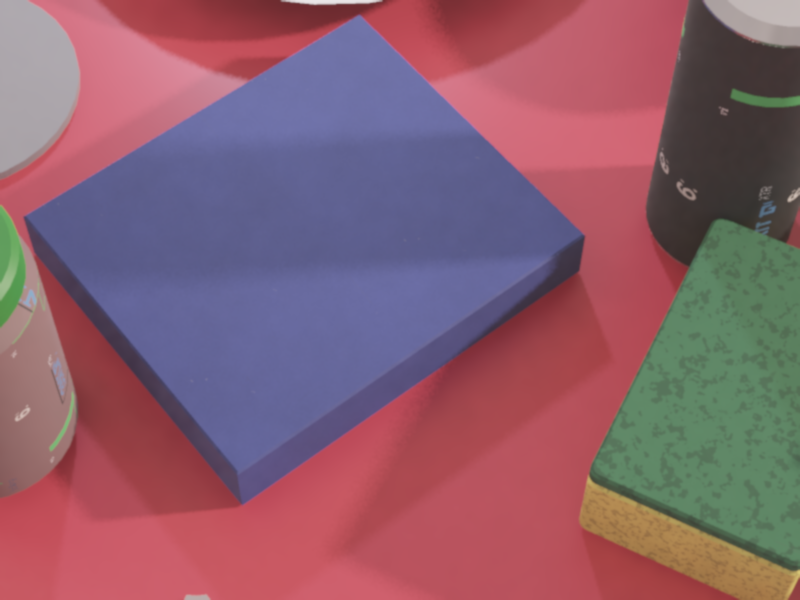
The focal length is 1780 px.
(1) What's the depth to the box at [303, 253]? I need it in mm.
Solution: Around 614mm.
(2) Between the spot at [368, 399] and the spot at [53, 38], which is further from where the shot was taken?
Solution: The spot at [53, 38].
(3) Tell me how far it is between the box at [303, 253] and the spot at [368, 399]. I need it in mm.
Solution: Around 57mm.
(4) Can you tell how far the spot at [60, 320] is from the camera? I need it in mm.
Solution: Around 627mm.
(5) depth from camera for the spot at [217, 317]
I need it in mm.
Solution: Around 600mm.
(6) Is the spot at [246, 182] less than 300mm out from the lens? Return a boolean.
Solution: False
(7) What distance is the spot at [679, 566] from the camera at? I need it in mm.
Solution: Around 573mm.
